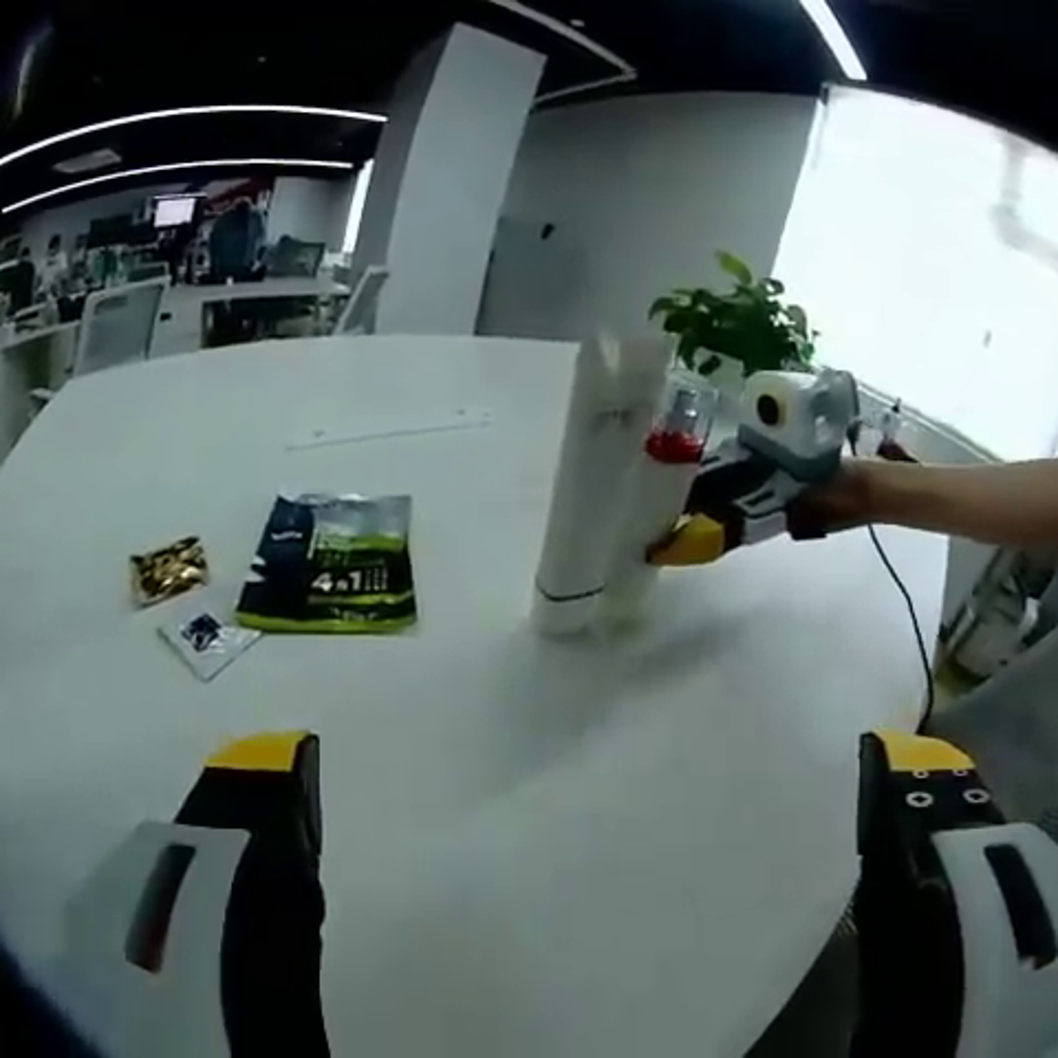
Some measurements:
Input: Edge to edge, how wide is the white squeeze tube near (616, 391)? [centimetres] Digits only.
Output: 3.9
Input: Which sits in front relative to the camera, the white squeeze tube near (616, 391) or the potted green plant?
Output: white squeeze tube
